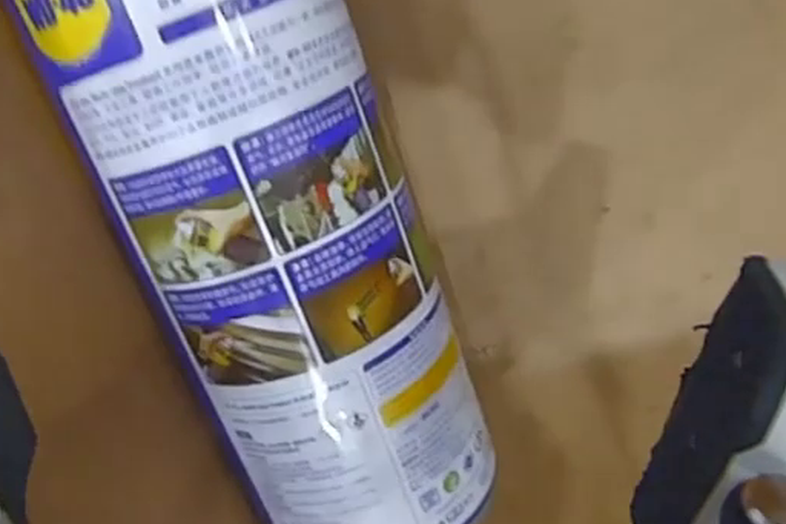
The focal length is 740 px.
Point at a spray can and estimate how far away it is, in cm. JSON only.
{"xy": [246, 157], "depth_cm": 13.7}
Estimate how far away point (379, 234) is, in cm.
15.1
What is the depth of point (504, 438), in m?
0.234
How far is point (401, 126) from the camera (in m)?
0.192
